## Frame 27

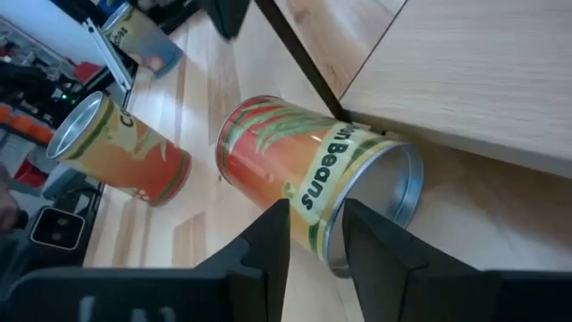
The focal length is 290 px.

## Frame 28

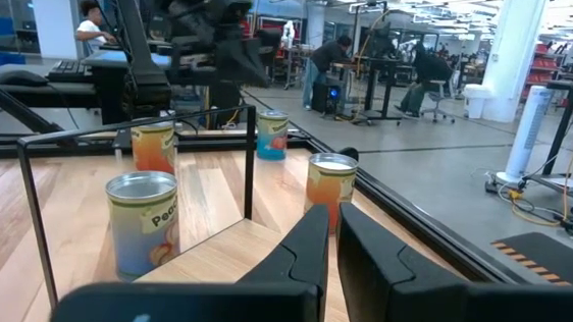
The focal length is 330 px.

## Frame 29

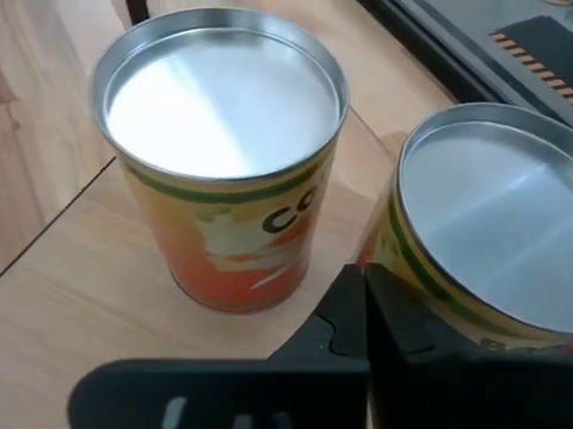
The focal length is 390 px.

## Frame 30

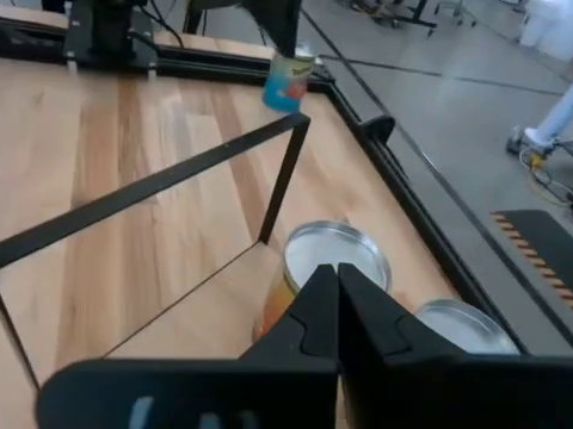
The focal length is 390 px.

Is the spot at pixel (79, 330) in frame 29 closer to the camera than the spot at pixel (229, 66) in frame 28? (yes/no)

yes

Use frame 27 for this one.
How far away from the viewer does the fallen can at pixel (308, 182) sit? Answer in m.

0.120

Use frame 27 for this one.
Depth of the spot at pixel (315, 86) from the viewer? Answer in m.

0.158

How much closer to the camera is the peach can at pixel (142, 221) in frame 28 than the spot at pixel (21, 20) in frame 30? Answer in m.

0.291

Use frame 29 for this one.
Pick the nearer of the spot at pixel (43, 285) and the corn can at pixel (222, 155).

corn can at pixel (222, 155)

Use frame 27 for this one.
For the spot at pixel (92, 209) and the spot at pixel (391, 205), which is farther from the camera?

spot at pixel (92, 209)

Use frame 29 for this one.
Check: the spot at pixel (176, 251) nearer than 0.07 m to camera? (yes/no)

no

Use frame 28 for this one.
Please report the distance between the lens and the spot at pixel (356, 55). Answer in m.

5.280

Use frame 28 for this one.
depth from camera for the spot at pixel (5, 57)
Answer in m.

4.771

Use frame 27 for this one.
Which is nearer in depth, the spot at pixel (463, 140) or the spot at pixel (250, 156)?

spot at pixel (463, 140)

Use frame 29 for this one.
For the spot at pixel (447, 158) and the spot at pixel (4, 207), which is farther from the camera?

spot at pixel (4, 207)

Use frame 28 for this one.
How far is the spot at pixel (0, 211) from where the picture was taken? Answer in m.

0.456

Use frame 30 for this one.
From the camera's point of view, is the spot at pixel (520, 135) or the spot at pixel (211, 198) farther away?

spot at pixel (520, 135)

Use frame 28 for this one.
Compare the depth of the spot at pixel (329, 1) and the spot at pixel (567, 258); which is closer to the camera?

spot at pixel (567, 258)

